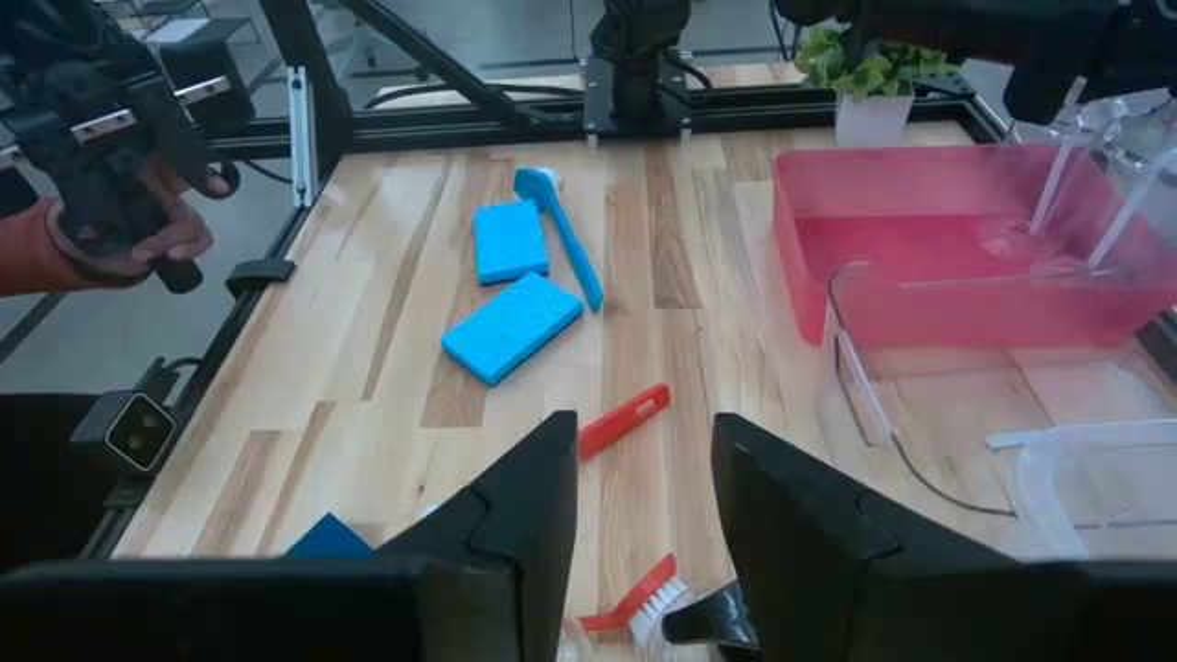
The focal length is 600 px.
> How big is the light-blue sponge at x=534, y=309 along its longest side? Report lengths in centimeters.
~9.9 centimeters
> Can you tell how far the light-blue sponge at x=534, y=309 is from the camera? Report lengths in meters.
~0.468 meters
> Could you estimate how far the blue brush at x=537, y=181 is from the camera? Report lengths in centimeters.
~56.2 centimeters
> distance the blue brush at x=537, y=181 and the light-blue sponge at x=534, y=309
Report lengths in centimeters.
~15.7 centimeters
